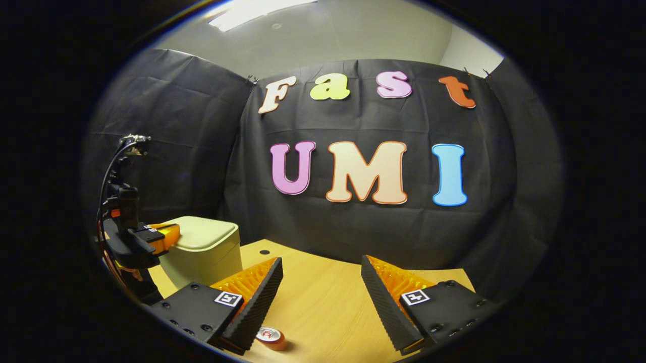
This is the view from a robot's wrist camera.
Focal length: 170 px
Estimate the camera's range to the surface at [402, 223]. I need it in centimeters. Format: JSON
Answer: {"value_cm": 58.5}
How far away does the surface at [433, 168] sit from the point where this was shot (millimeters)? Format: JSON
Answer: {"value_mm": 535}
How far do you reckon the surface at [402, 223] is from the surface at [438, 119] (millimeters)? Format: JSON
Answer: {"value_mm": 544}
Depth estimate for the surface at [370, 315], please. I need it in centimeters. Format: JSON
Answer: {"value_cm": 32.8}
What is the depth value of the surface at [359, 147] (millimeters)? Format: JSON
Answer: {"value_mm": 669}
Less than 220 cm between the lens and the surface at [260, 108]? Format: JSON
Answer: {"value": true}
